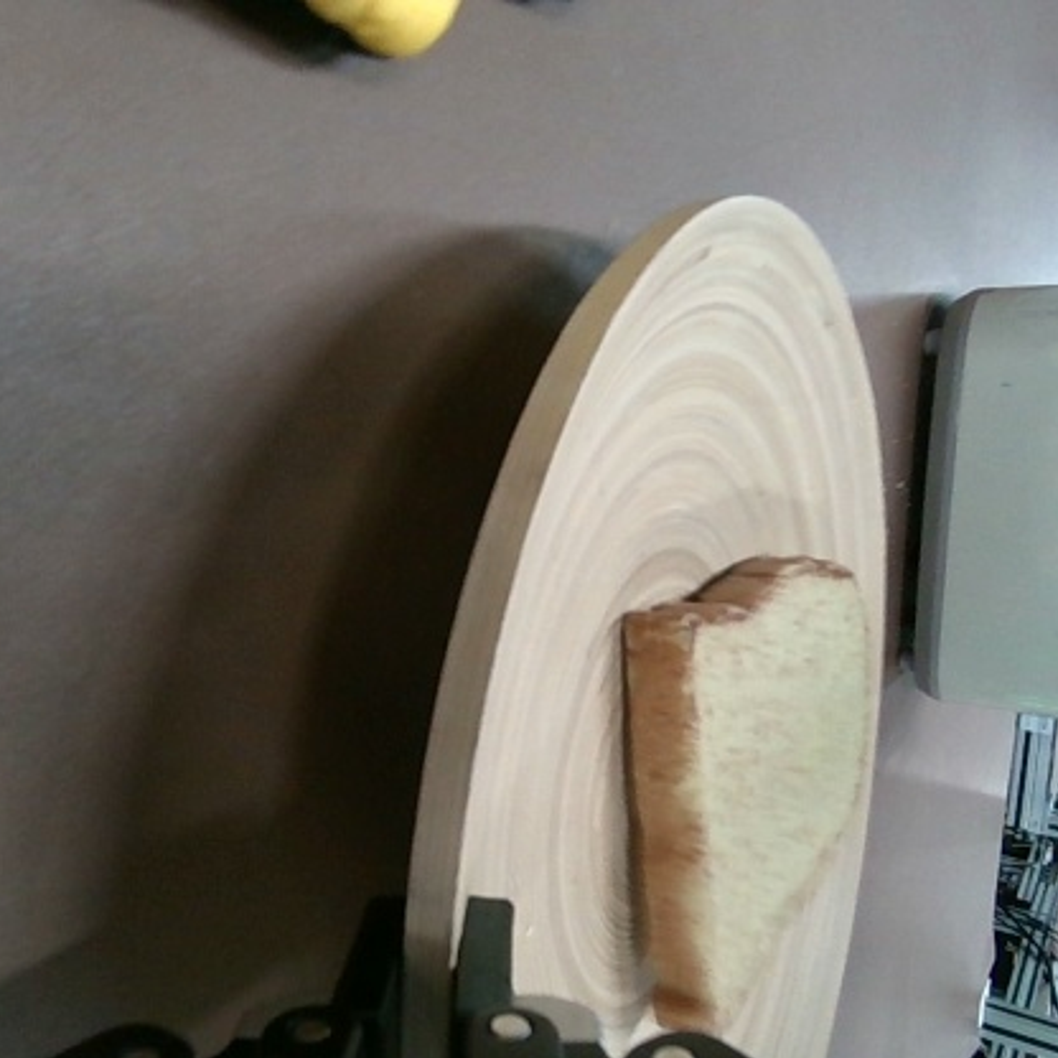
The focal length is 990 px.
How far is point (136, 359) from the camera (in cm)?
14.5
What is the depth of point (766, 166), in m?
0.336
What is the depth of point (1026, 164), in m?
0.766
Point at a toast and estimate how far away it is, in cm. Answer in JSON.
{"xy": [771, 761], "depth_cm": 28.4}
